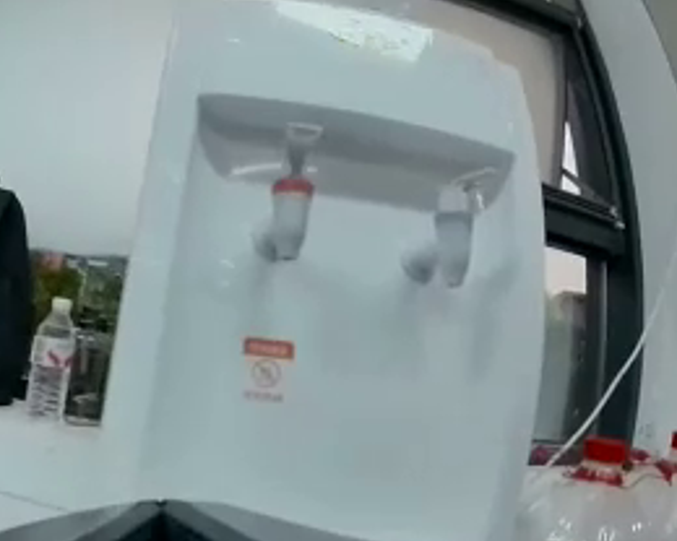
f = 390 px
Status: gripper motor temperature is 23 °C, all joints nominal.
[request] Depth reading at the spot at x=298, y=89? [inches] Leave out the unit.
[reply] 10.9
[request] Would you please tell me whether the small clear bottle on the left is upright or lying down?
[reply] The bottle is standing upright.
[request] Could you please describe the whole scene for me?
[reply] A white water dispenser with two taps fills most of the view, one tap having a red band and a red and white label below it. A clear plastic bottle stands to the left, and large clear containers with red caps are at the lower right. Dark-framed windows can be seen behind.
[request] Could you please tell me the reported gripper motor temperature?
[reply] 23 °C
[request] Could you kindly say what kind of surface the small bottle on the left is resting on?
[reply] It is resting on a white, flat surface.
[request] What's the straight distance from the dispenser near x=339, y=331 over to the spot at x=113, y=11? [inches] Leave out the unit.
[reply] 51.2
